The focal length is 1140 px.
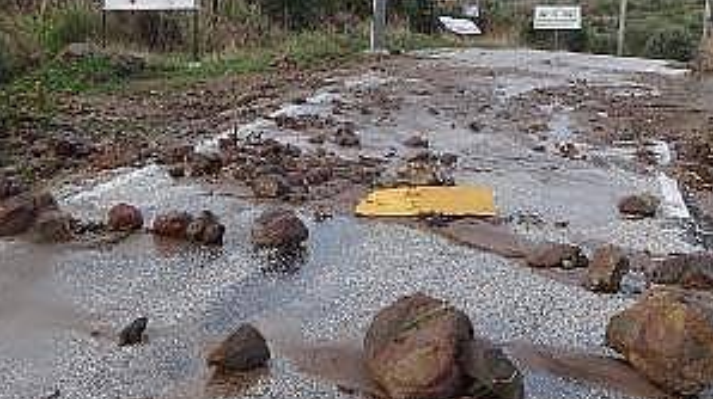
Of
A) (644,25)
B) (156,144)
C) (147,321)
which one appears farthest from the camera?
(644,25)

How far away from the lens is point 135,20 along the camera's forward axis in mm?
18734

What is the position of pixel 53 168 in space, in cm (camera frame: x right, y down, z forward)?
(-195, -20, 725)

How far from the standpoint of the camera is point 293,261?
16.7 feet

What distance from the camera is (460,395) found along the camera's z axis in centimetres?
354

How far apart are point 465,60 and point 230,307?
47.3ft

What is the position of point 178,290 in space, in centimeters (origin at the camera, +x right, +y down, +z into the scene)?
(-73, 37, 464)

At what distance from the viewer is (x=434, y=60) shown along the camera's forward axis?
18284 millimetres

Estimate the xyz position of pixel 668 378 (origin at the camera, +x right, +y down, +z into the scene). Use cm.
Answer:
(98, 56, 369)

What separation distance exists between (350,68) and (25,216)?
1101 cm

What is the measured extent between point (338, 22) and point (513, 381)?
81.7 feet

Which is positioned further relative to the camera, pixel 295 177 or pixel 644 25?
pixel 644 25

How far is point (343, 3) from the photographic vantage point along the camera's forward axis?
1175 inches

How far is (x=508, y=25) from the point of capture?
3706 cm

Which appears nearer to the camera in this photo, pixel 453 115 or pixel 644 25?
pixel 453 115

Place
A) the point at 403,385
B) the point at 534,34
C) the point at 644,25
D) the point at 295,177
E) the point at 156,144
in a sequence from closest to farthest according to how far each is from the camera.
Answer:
the point at 403,385
the point at 295,177
the point at 156,144
the point at 534,34
the point at 644,25

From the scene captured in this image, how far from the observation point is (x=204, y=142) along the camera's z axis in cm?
831

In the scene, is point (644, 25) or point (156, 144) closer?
point (156, 144)

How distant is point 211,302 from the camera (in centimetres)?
448

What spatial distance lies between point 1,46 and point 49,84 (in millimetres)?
2073

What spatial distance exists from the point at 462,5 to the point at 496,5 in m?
6.95

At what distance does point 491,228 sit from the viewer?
580cm

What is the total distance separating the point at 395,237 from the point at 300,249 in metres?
0.53
